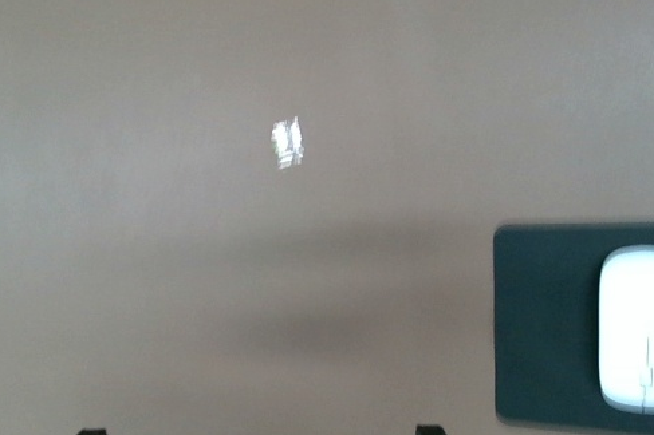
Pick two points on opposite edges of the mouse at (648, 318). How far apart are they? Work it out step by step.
True span ≈ 12.5 cm
Edge pixels: (648, 245), (648, 414)
Apparent span = 414 − 245 = 169 px
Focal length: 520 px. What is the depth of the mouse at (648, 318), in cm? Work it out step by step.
Depth = focal length × true span ÷ apparent span = 520 × 12.5 ÷ 169 = 38.5 cm
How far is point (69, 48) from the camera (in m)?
0.518
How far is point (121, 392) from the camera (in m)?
0.565
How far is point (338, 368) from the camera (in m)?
0.463
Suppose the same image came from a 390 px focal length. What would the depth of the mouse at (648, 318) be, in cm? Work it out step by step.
Depth = focal length × true span ÷ apparent span = 390 × 12.5 ÷ 169 = 28.8 cm
